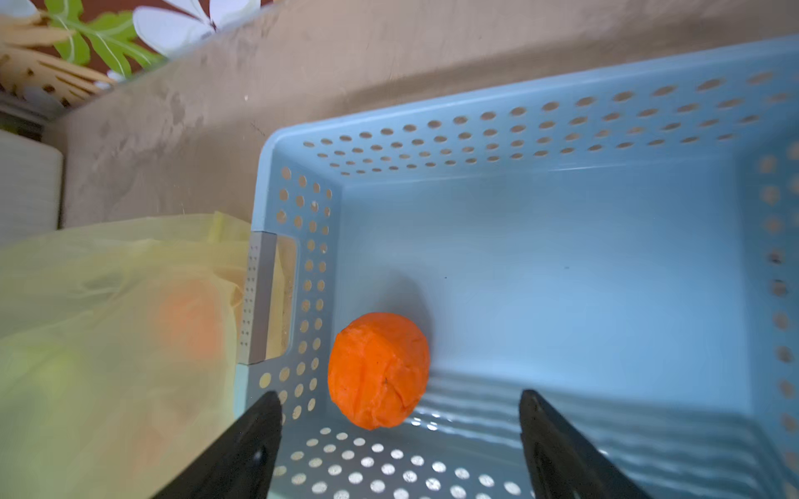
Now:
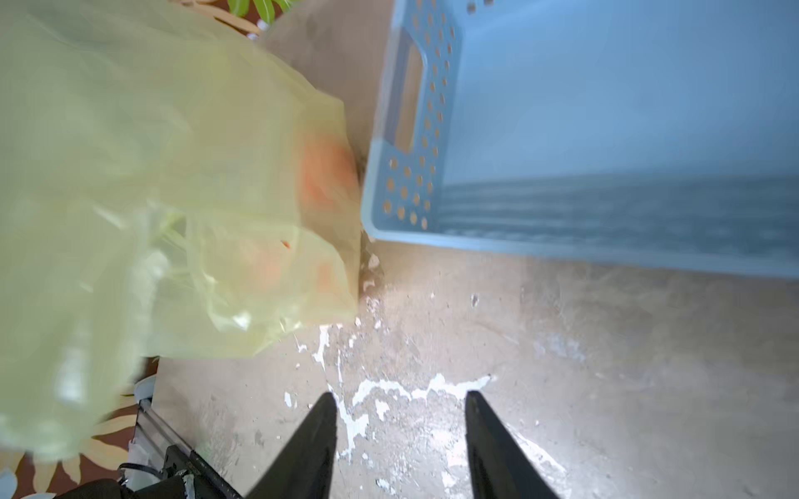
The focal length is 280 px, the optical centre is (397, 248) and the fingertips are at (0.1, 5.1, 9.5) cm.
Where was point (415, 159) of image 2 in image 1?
[293, 354]
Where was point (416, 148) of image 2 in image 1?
[293, 341]
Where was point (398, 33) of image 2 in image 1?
[259, 239]
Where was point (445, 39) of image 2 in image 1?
[322, 205]
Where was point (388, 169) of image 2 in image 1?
[258, 390]
